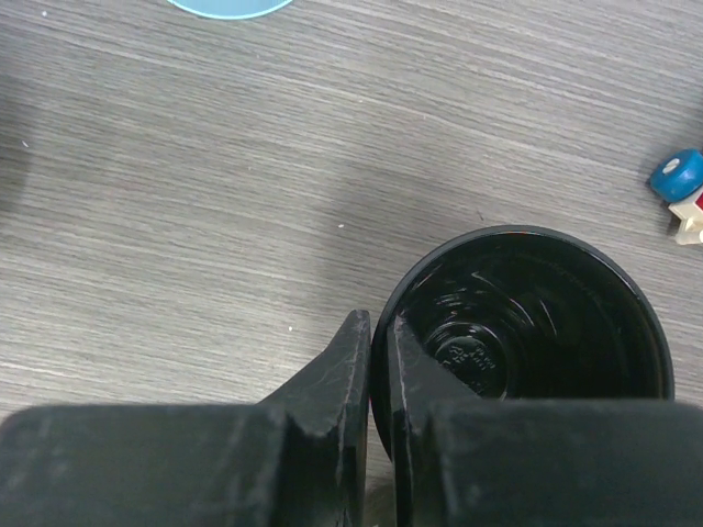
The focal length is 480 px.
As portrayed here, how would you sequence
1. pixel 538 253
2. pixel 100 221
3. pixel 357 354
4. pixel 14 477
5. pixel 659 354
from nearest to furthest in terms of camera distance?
pixel 14 477
pixel 357 354
pixel 659 354
pixel 538 253
pixel 100 221

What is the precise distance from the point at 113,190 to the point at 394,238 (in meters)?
0.139

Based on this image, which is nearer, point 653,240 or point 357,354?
point 357,354

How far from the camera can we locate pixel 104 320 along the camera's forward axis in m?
0.239

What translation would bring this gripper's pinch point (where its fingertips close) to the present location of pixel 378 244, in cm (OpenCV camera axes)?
(0.5, -3.0, 9.5)

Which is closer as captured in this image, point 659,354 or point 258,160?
point 659,354

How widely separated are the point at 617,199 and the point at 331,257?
0.522 ft

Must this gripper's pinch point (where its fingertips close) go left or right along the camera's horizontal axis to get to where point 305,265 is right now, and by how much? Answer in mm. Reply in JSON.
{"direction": "left", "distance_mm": 31}

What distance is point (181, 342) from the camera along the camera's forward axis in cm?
24.0

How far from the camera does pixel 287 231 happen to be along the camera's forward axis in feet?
0.794

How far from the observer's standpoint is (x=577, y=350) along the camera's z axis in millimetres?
169

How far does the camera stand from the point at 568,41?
24.7 cm

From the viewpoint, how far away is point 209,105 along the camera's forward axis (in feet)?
0.788

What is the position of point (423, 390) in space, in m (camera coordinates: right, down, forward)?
(0.013, 0.023, 0.085)

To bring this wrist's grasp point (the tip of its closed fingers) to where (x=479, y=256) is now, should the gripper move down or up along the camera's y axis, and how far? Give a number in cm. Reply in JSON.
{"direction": "up", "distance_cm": 2.3}

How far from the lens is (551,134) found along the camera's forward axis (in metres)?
0.247

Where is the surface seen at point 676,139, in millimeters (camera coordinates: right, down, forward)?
(181, -69, 250)

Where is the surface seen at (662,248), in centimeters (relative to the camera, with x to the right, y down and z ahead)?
(17.3, -0.8, 25.0)

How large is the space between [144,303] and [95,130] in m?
0.087

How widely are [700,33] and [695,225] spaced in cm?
11.2

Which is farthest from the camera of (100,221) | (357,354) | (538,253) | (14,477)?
(100,221)

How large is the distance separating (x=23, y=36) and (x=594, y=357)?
0.290 metres

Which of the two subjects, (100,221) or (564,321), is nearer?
(564,321)

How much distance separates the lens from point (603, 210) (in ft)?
0.815

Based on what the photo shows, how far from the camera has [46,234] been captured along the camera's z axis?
9.35 inches

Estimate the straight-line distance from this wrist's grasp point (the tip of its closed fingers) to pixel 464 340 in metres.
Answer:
0.072
